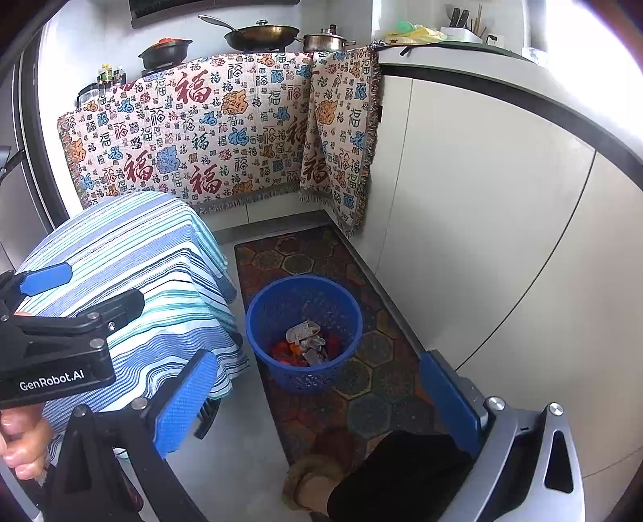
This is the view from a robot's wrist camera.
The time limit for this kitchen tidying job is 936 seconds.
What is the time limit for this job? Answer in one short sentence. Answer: The time limit is 936 seconds.
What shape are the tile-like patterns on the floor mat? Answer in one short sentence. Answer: The patterns are hexagons.
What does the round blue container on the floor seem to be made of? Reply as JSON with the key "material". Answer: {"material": "plastic"}
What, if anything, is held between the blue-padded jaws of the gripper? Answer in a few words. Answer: Nothing
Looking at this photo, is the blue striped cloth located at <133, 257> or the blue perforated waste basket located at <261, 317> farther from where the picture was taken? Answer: the blue perforated waste basket
